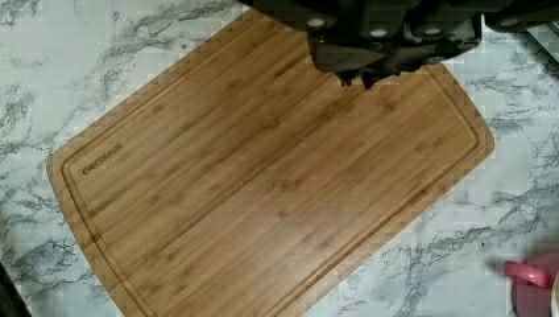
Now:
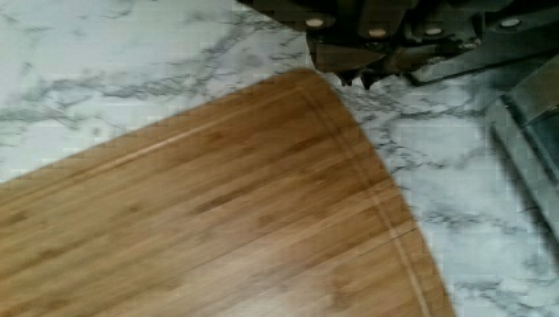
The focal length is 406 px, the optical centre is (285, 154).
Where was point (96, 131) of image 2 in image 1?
[183, 46]
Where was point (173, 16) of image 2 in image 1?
out of view
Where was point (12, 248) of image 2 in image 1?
[157, 130]
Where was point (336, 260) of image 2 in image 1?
[378, 85]
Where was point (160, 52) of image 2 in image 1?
out of view
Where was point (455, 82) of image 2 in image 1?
out of view
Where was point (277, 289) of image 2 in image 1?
[342, 112]
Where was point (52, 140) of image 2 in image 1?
[154, 60]
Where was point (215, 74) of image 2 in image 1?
out of view
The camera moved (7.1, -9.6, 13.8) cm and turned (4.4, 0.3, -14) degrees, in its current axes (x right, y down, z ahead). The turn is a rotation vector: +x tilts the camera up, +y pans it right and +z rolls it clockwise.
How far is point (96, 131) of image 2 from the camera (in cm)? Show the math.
In image 1: (183, 46)
Lens distortion: small
With the camera's turn undone = (183, 46) rotated by (-4.4, -0.3, 14) degrees = (208, 57)
Shift in x = 208 - 96 = 112 px
Pixels from centre = 208 - 285 = -77 px
Depth = (focal length * move right - pixels from centre * move ahead) / shift = (406 * 7.1 - (-77) * 13.8) / 112 = (2882.6 - (-1062.6)) / 112 = 3945.2 / 112 = 35.2 cm
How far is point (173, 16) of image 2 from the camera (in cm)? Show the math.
In image 1: out of view, so can't triangulate
Estimated depth: about 39.3 cm
